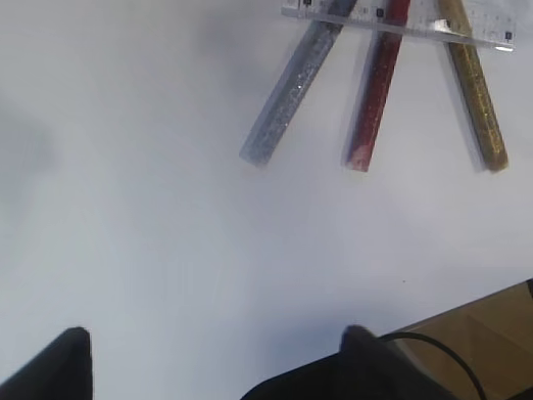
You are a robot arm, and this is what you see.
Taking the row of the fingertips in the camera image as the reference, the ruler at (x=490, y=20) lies above it.
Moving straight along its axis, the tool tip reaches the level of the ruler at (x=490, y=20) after 28.6 centimetres.
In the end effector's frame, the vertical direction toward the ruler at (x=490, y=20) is up.
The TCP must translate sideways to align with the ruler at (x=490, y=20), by 19.6 centimetres to the right.
